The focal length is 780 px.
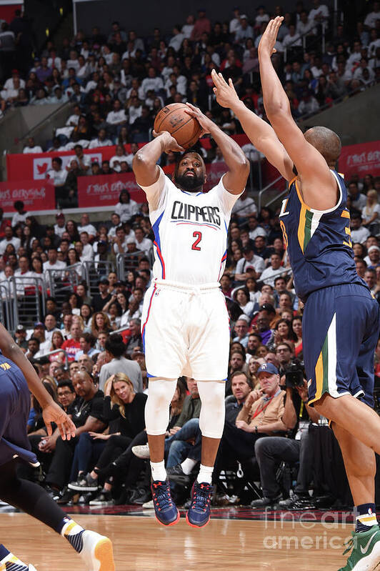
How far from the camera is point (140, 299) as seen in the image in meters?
13.5

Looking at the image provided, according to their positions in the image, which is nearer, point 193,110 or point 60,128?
point 193,110

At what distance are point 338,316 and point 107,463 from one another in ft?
18.4

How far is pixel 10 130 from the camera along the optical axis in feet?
75.7

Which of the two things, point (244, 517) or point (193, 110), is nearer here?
point (193, 110)

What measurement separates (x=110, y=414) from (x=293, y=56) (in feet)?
39.9

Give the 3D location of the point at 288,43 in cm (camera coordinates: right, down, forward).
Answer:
(243, -599, 1923)

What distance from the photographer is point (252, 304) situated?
1223 cm

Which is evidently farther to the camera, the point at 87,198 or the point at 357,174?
the point at 87,198

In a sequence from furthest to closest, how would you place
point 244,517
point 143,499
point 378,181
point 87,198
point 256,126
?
point 87,198, point 378,181, point 143,499, point 244,517, point 256,126

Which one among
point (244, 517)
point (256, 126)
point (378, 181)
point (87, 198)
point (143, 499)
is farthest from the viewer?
point (87, 198)

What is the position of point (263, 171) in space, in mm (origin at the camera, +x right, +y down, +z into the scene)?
(1582, -2446, 16641)

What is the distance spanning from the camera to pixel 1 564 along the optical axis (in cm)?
424

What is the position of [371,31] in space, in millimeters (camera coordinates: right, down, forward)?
(4114, -5755, 17594)

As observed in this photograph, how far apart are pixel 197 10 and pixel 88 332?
14667mm

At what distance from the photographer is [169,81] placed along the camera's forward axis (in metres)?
20.5

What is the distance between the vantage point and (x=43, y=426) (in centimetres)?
1061

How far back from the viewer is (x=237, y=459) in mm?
8328

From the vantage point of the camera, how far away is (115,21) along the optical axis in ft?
82.8

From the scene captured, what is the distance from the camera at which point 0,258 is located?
60.3 ft

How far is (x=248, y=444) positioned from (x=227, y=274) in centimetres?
530

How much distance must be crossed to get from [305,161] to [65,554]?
137 inches

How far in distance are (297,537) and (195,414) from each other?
2.99m
